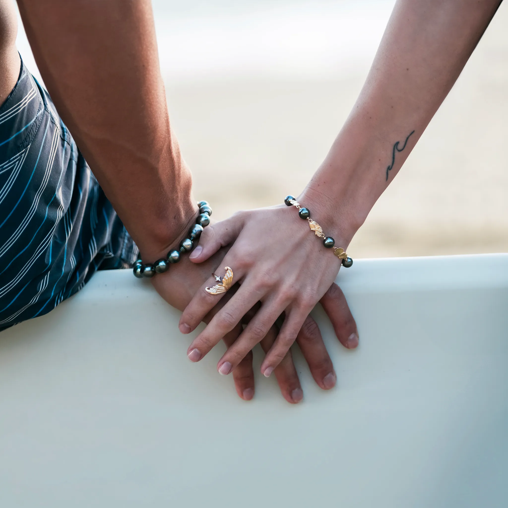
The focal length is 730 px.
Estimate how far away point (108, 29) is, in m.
0.484
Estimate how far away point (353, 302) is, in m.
0.632
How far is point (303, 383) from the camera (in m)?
0.626
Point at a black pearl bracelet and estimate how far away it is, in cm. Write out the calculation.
Position in the image: (182, 249)
Endpoints: (140, 278), (210, 213)
Span in pixels = √((210 - 140)² + (278 - 213)²) = 96 px
Real span ≈ 7.8 cm
Depth = focal length × real span / span in pixels = 730 × 7.8 / 96 = 59.3 cm
